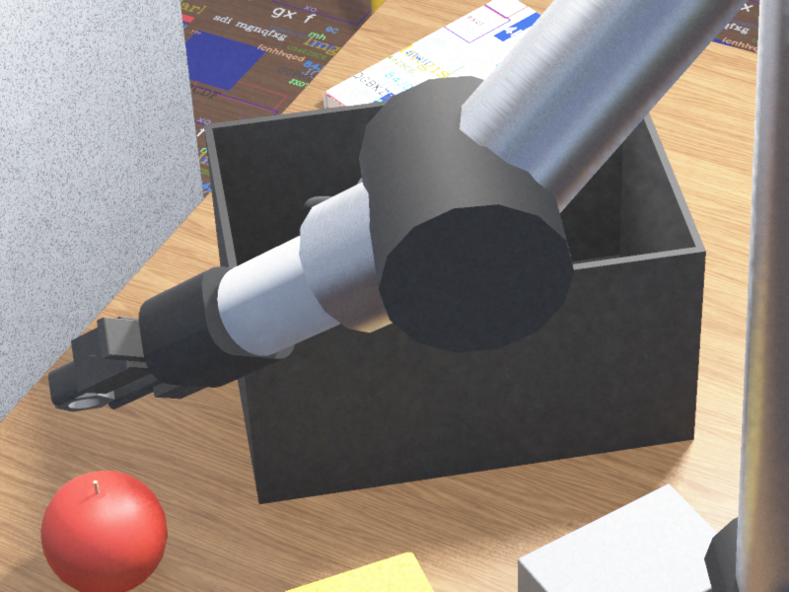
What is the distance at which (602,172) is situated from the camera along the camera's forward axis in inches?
67.30

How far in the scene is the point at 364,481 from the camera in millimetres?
1597

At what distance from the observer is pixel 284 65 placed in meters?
3.076

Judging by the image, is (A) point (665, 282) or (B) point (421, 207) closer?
(B) point (421, 207)

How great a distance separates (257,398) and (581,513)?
231 millimetres

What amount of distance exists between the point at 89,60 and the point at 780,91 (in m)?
1.166

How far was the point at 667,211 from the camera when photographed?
1.583 m

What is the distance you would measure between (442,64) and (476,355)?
45.2cm

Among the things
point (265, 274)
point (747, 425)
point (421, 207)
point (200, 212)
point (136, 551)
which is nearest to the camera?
point (421, 207)

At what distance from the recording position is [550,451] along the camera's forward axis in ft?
5.274

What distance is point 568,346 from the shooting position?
1.545 m

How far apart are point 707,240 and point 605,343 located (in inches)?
10.19

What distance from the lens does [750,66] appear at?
76.26 inches

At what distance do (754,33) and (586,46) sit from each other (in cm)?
216.5

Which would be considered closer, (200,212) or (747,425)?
(747,425)

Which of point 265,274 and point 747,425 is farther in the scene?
point 747,425

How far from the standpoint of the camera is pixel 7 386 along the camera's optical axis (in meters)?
2.184

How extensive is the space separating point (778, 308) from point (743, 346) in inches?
21.03

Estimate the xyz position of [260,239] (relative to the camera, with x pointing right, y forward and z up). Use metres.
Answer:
(-0.095, 1.697, 0.041)

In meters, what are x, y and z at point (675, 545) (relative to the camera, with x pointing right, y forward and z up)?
(0.176, 1.491, -0.156)

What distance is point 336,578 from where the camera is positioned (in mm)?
1510

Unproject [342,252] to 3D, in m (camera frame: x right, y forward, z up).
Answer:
(-0.022, 1.013, 0.019)

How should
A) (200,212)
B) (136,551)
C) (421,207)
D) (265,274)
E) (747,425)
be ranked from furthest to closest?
(200,212) → (136,551) → (747,425) → (265,274) → (421,207)
